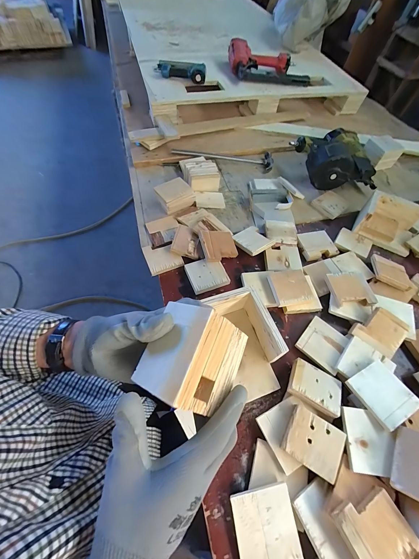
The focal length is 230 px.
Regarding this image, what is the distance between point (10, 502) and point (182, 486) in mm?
130

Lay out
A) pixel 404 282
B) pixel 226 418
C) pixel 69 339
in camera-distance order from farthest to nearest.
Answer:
1. pixel 404 282
2. pixel 69 339
3. pixel 226 418

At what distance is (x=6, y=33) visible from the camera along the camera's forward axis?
5.362 ft

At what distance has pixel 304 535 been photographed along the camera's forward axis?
0.367 m

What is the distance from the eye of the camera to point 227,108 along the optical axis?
2.940 ft

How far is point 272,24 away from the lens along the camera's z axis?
120.0 cm

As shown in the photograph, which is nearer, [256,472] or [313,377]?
[256,472]

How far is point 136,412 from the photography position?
0.204 meters

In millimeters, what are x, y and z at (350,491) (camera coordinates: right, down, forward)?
(216, 323, 370)

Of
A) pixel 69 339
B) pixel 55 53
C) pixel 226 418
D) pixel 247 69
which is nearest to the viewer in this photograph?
pixel 226 418

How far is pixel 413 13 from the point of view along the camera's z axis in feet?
4.967

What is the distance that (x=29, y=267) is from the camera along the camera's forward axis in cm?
119.0

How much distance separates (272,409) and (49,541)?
350mm

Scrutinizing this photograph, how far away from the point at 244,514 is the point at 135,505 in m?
0.278

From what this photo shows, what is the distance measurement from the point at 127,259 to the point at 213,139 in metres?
0.754

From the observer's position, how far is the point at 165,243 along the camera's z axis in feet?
2.037

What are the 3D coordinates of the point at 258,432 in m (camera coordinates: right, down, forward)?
(0.087, 0.273, 0.429)

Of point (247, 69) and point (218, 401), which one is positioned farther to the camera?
point (247, 69)

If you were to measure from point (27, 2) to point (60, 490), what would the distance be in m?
2.389

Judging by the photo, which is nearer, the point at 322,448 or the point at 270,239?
the point at 322,448

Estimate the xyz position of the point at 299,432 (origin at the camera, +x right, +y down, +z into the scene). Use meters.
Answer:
(0.148, 0.253, 0.398)

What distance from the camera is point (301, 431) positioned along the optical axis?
15.72 inches

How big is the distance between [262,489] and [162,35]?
66.15 inches
